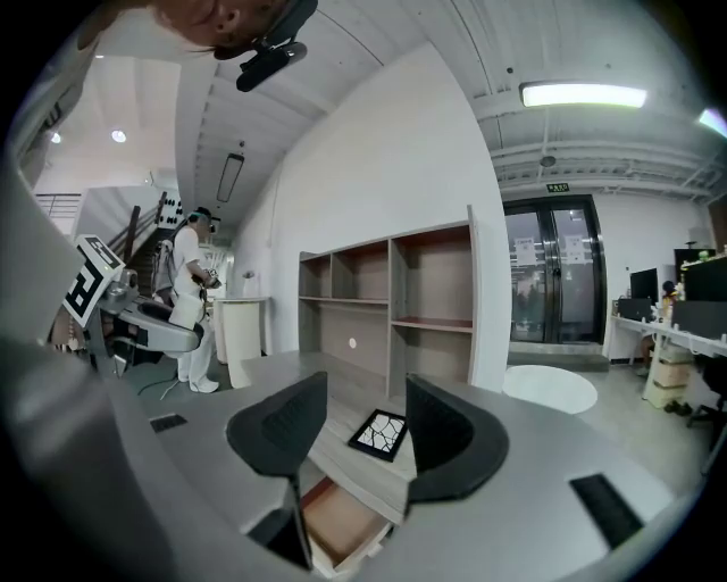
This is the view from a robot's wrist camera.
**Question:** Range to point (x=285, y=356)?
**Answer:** 89.8 cm

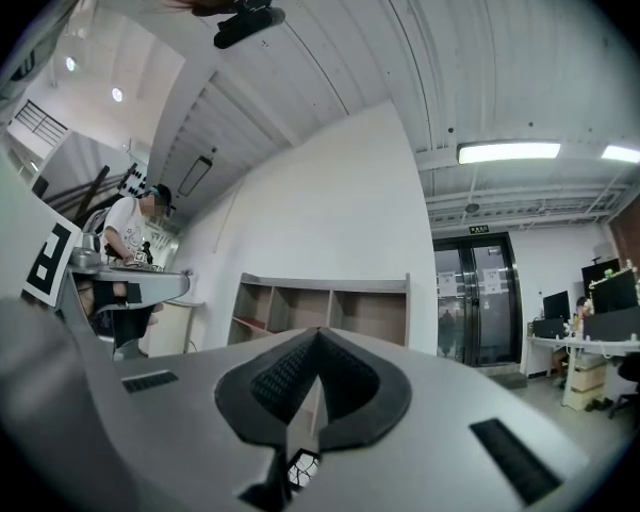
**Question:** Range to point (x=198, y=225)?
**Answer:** 267.6 cm

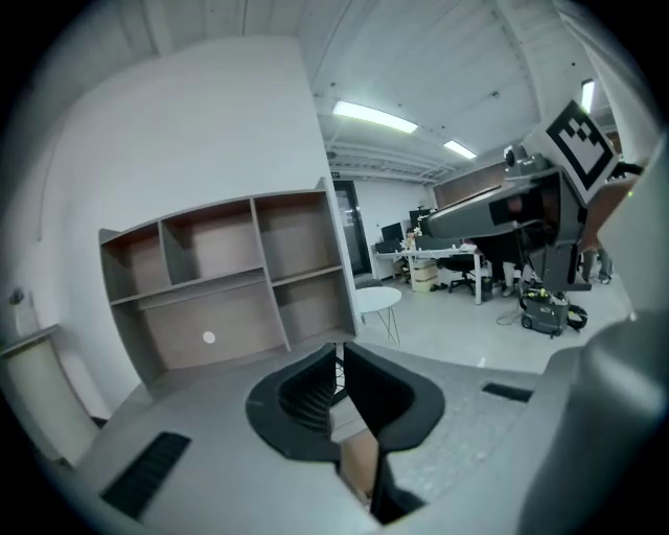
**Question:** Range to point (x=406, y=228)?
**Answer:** 442.5 cm

